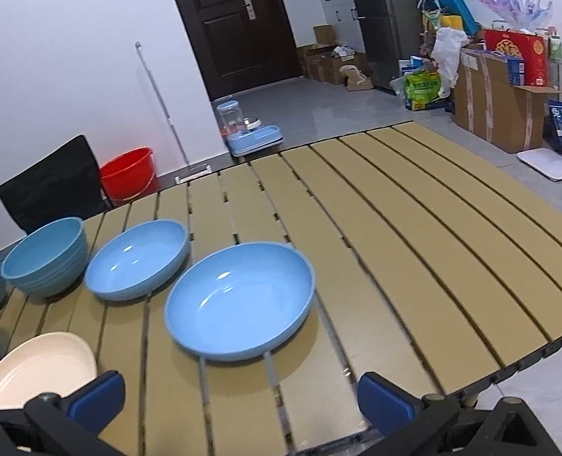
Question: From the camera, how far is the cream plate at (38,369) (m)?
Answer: 0.302

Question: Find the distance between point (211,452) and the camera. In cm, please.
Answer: 21.9

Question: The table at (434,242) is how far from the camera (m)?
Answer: 0.359

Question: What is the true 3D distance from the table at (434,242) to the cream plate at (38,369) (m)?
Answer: 0.454

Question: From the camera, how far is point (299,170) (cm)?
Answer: 56.9

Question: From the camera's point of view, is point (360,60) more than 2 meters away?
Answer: yep

